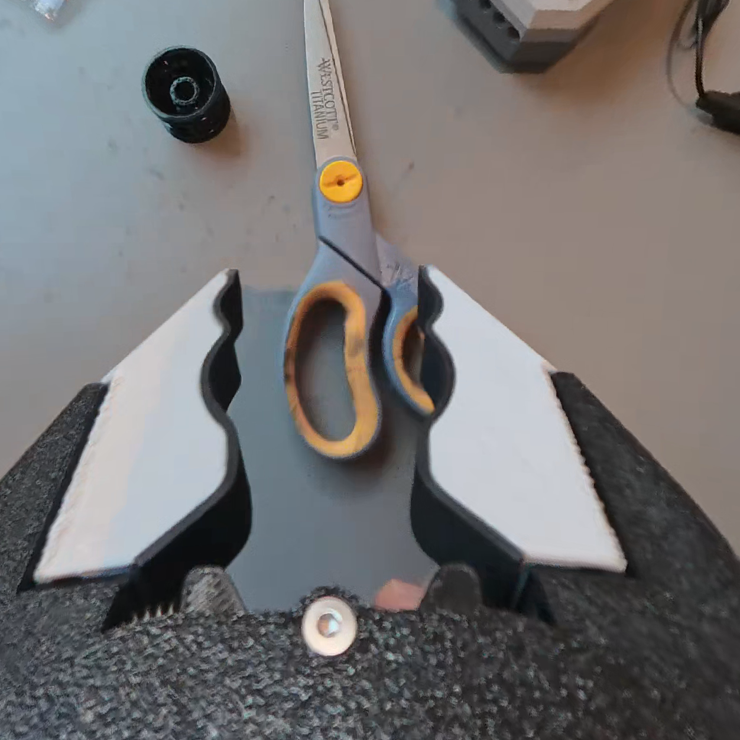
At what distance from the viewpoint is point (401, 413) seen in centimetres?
20.1

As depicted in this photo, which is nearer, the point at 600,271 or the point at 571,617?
the point at 571,617

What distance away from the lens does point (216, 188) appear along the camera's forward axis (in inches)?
7.48

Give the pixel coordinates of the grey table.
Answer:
(565, 245)

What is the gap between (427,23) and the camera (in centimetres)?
19.3

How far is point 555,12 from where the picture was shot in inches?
6.45

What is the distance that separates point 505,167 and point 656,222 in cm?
6.7

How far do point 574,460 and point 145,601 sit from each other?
0.066 meters

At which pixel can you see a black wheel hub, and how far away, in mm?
(187, 101), 174 mm

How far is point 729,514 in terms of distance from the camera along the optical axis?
0.212 metres

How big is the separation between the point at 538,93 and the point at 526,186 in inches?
1.62

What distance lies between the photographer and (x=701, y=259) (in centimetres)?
20.6

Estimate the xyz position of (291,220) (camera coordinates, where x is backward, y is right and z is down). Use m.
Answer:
(-0.193, -0.034, -0.064)

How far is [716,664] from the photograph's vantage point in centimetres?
5.9

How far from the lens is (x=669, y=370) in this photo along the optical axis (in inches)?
8.16

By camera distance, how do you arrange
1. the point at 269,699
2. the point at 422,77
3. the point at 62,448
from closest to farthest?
the point at 269,699, the point at 62,448, the point at 422,77

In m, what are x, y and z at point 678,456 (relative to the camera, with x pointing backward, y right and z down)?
(-0.209, 0.124, 0.033)

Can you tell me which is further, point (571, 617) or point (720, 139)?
point (720, 139)

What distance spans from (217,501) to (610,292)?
0.618 feet
